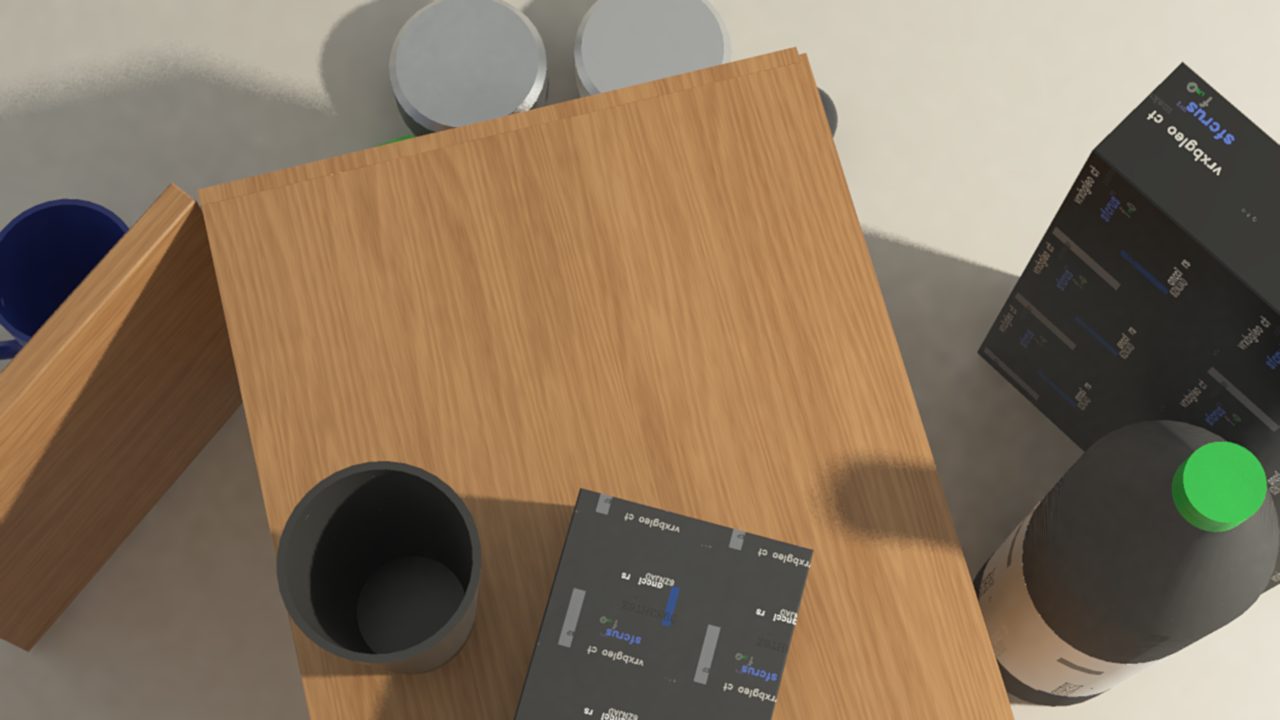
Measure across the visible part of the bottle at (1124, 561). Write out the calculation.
Actual size ≈ 8.9 cm
Opposite edges: (1072, 467), (1175, 653)
Size in pixels = √((1175 - 1072)² + (653 - 467)²) = 213 px
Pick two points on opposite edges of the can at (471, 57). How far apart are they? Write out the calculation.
Actual size ≈ 8.4 cm
Opposite edges: (390, 77), (542, 41)
Size in pixels = √((542 - 390)² + (77 - 41)²) = 156 px
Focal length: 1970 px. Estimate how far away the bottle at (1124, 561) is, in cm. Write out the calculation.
Distance from the camera = focal length × actual size / size in pixels = 1970 × 8.9 / 213 = 82.3 cm
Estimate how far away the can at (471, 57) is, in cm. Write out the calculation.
Distance from the camera = focal length × actual size / size in pixels = 1970 × 8.4 / 156 = 106.1 cm
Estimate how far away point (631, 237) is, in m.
0.829
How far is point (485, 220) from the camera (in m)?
0.831
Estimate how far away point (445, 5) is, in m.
1.069
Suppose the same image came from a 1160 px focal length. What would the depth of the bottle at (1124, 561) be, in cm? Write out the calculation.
Distance from the camera = focal length × actual size / size in pixels = 1160 × 8.9 / 213 = 48.5 cm
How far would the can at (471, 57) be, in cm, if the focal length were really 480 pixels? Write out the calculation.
Distance from the camera = focal length × actual size / size in pixels = 480 × 8.4 / 156 = 25.8 cm
